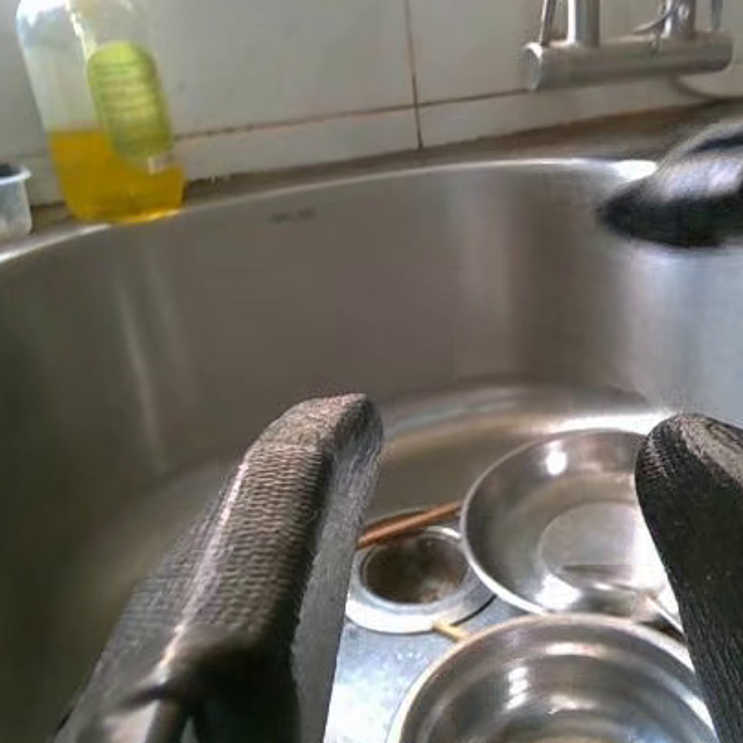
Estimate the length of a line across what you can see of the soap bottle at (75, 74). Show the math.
Actual size ≈ 7.0 cm
Edge pixels: (31, 87), (150, 53)
Apparent size = √((150 − 31)² + (87 − 53)²) = 124 px
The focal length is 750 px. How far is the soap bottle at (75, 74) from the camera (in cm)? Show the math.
Depth = focal length × actual size / apparent size = 750 × 7.0 / 124 = 42.3 cm
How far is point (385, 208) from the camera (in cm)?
52.4
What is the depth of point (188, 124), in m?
0.510
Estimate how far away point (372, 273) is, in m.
0.533
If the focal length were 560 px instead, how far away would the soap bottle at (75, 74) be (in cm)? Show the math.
Depth = focal length × actual size / apparent size = 560 × 7.0 / 124 = 31.6 cm
